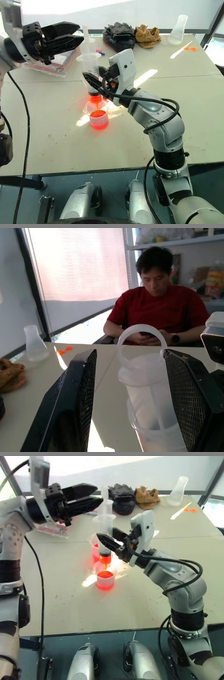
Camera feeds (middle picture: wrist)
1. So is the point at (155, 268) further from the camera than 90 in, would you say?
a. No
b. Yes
a
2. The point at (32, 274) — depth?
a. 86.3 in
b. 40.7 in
b
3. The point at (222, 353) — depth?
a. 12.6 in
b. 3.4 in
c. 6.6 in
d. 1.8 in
c
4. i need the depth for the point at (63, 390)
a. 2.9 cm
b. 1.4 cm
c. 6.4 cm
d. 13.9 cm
c
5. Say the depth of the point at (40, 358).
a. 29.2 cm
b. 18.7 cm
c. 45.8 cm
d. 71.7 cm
d
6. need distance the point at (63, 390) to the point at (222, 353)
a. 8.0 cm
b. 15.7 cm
b
